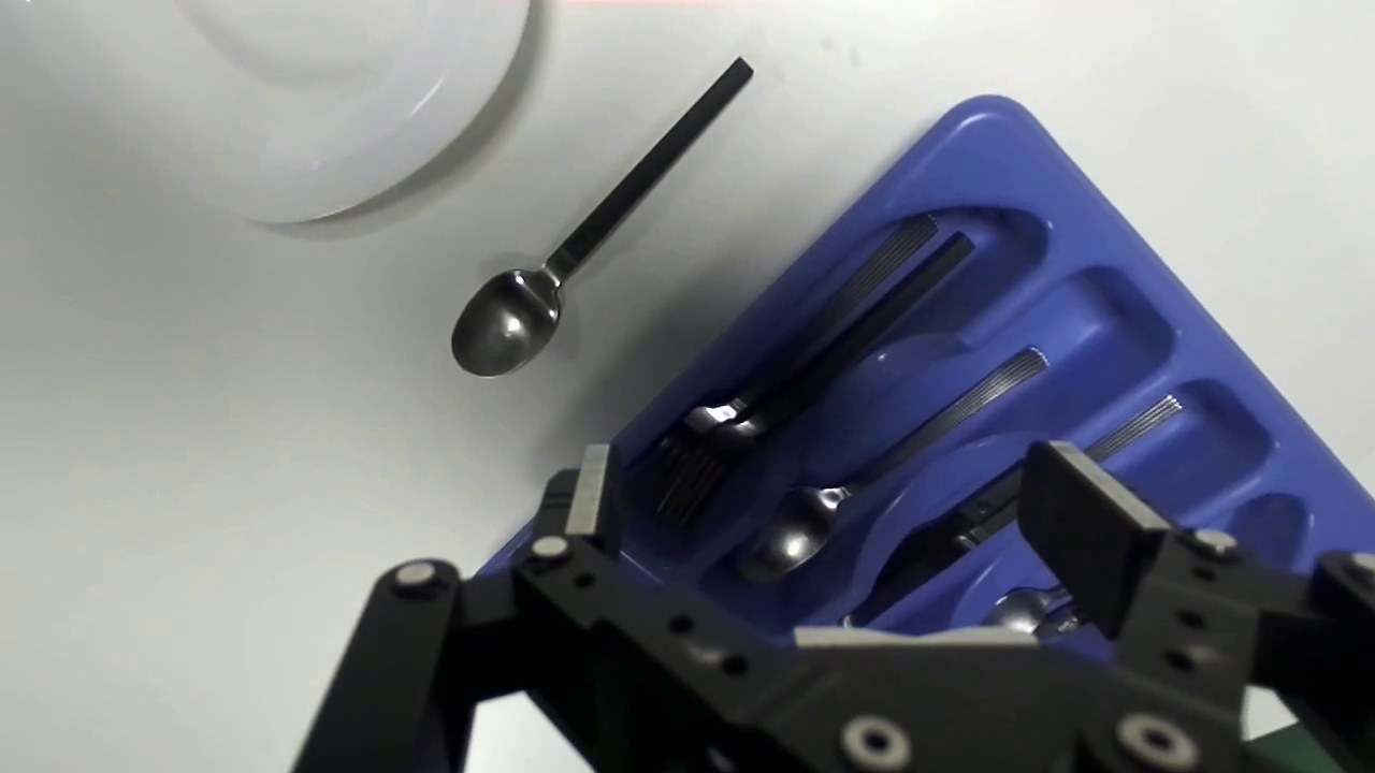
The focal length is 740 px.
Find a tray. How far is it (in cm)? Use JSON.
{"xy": [972, 162], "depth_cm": 27.1}
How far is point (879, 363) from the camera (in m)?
0.344
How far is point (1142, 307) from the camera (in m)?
0.294
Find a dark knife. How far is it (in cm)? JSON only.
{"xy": [917, 560], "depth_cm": 39.1}
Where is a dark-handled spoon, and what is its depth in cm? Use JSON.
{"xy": [645, 178], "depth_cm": 32.8}
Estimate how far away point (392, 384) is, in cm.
39.2
